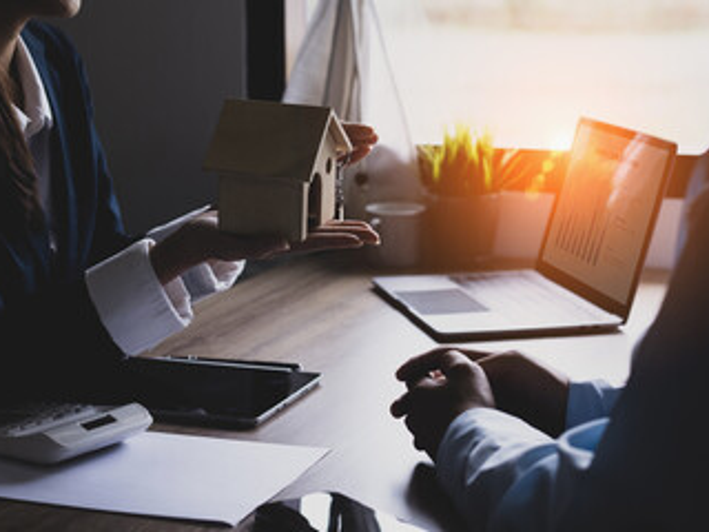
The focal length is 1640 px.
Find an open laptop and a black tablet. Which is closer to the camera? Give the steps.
Open laptop: at (566, 253), depth ~ 174.5 cm
Black tablet: at (216, 389), depth ~ 136.7 cm
Depths: 136.7 < 174.5
Closer to the camera: black tablet
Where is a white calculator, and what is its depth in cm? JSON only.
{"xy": [49, 431], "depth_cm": 121.2}
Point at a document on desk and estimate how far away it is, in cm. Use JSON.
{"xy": [134, 477], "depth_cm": 119.0}
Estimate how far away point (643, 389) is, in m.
0.930
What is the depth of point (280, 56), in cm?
203.2
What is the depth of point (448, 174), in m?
1.855
